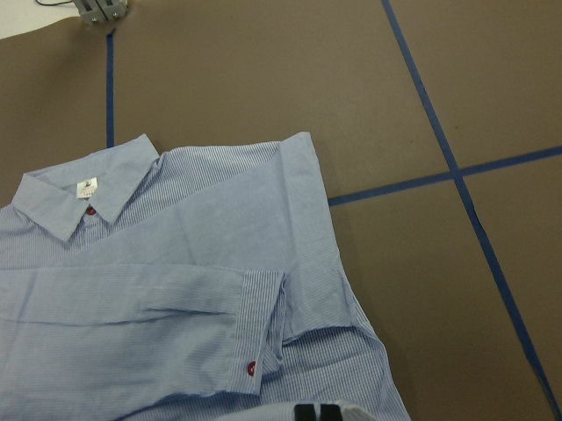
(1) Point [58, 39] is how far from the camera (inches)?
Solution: I'd estimate 24.3 in.
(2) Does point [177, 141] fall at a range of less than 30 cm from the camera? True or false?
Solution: false
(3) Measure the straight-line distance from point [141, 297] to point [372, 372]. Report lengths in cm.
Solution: About 24.5 cm, straight-line.
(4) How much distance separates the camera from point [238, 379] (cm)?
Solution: Depth: 38.4 cm.
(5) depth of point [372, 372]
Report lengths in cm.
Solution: The camera is 37.2 cm from point [372, 372].
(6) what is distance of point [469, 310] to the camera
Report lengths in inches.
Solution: About 15.2 in.
